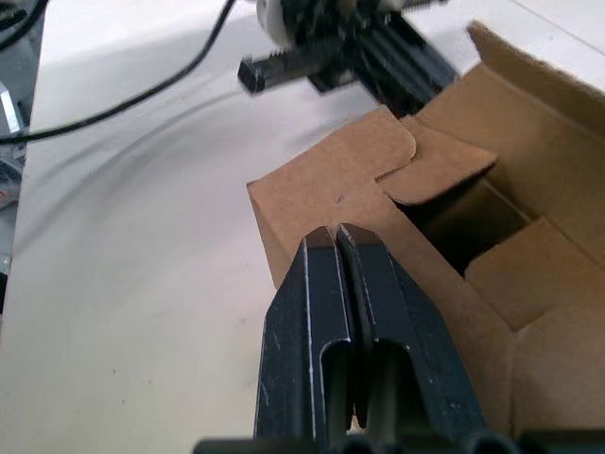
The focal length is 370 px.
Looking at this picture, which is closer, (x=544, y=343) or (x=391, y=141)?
(x=544, y=343)

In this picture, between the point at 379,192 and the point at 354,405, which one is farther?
the point at 379,192

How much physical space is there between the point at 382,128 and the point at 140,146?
16.8cm

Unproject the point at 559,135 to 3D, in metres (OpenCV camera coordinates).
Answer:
(0.067, -0.023, 0.095)

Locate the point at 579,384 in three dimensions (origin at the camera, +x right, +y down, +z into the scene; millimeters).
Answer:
(58, 33, 76)

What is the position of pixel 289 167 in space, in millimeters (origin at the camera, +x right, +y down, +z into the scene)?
(-5, -19, 128)

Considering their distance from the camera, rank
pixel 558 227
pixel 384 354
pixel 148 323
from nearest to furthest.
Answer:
pixel 384 354, pixel 558 227, pixel 148 323

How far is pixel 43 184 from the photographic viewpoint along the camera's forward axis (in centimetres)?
22.8

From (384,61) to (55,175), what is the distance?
20.8cm

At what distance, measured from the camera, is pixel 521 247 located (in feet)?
0.321

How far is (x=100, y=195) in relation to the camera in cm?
21.7

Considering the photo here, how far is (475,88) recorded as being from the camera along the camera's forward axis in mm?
114

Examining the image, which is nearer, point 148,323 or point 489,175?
point 489,175

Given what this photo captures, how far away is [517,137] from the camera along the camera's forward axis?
0.105 m

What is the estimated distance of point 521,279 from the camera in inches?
3.66

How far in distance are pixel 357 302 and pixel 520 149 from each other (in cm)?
7.3

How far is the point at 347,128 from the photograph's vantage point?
5.20 inches

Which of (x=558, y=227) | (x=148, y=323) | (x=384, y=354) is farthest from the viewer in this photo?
(x=148, y=323)

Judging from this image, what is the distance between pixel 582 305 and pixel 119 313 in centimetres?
17.9

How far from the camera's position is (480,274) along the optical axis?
0.097 meters

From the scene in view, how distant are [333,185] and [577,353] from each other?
7.5cm

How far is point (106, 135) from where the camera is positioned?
0.795ft

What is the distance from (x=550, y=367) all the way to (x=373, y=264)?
46 millimetres
